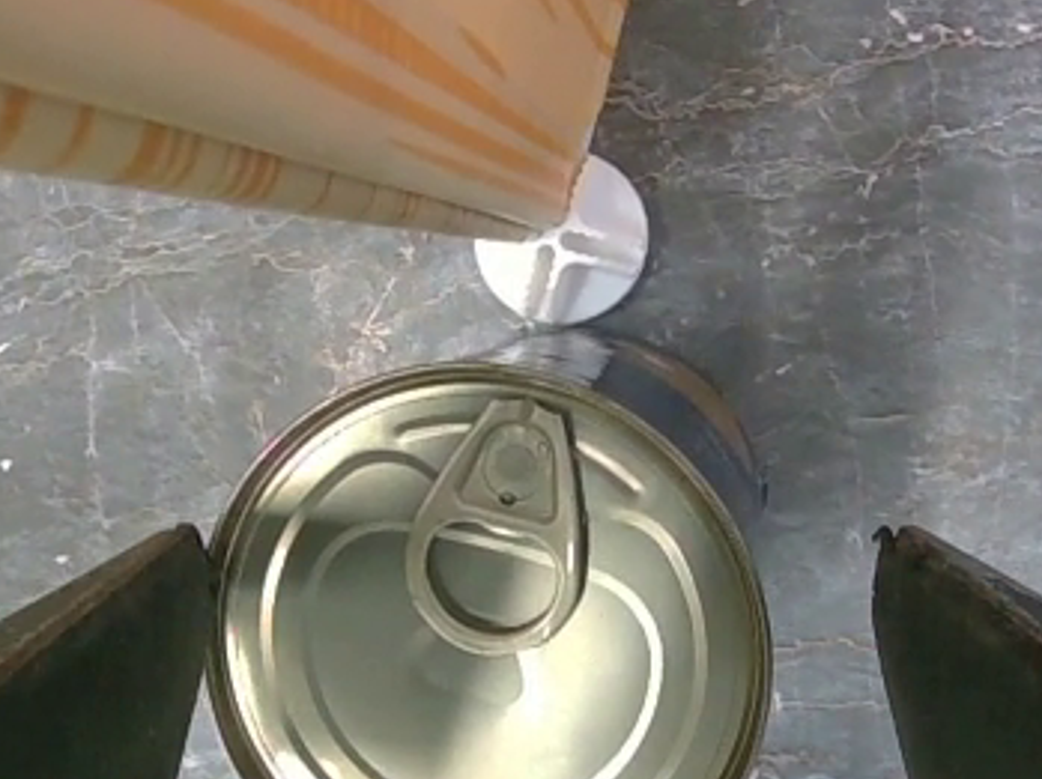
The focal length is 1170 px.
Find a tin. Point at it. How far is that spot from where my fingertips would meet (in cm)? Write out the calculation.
Where the fingertips would meet: pixel (534, 571), depth: about 14.9 cm
Tin: pixel (494, 652), depth: about 14.3 cm
Forward = object depth - fingertip depth = 14.3 - 14.9 = -0.6 cm
Right of the fingertips: about -0.5 cm
Down from the fingertips: about 0.9 cm
Distance = sqrt(forward^2 + right^2 + down^2) = sqrt((-0.6)^2 + (-0.5)^2 + 0.9^2) = 1.2 cm
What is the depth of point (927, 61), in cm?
22.7
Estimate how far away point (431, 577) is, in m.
0.144
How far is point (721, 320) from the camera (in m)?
0.241
